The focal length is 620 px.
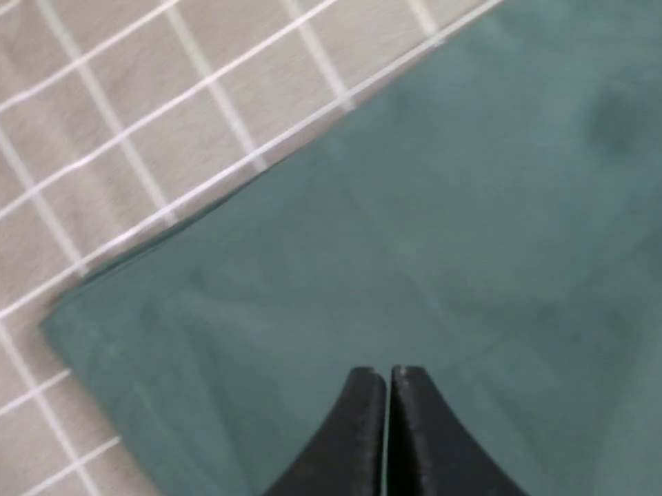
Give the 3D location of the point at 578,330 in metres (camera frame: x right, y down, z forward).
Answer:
(0.108, 0.036, 0.266)

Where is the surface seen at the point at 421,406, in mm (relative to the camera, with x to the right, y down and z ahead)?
(14, 25, 96)

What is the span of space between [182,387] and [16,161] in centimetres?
13.1

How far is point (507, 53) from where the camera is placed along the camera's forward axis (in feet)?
0.848

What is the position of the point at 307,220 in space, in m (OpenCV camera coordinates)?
(-0.010, -0.012, 0.273)

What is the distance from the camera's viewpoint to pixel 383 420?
0.315ft

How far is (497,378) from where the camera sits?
0.890 ft

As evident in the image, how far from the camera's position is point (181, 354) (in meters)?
0.291

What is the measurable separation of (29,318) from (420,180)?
193mm

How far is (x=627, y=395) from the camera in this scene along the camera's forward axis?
264 millimetres

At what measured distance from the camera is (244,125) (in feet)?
0.939

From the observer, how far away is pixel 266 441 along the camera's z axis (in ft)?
0.936

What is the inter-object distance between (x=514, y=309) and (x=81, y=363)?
0.201m

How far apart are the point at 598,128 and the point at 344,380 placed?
15.6 cm

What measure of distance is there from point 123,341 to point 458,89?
0.619 ft

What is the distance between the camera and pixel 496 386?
271mm

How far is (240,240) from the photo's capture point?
0.920ft
